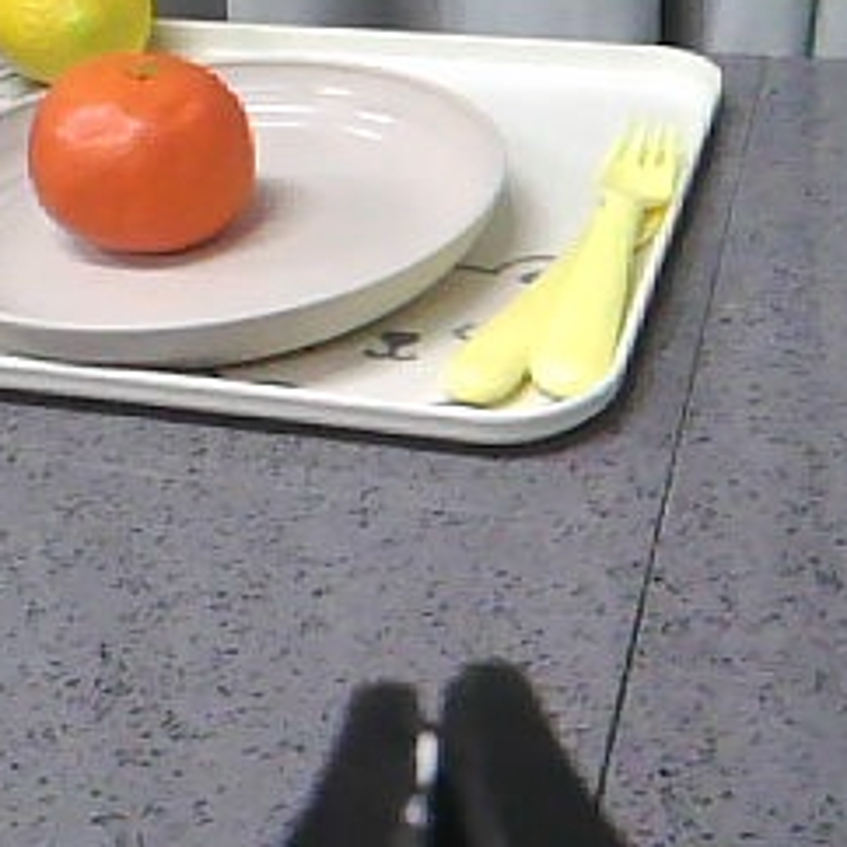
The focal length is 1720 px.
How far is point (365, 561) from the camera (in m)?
0.42
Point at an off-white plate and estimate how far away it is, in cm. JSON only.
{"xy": [379, 166], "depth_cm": 61.0}
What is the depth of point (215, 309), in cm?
52.6
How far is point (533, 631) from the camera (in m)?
0.39
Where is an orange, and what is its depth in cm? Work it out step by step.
Position in the image: (138, 148)
Edges: (29, 152), (253, 152)
Size in the image = 253 - 29 = 224 px
Physical size ≈ 6.9 cm
Depth = focal length · physical size / size in the image = 1720 · 6.9 / 224 = 53.0 cm
